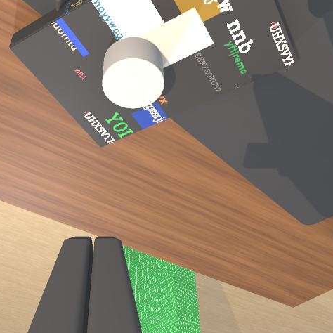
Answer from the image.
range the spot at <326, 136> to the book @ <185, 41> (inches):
7.2
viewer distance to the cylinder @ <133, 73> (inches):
12.5
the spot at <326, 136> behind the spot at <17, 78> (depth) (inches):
2.7
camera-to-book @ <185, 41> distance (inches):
13.1
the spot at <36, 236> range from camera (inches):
73.4
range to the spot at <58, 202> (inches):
19.5
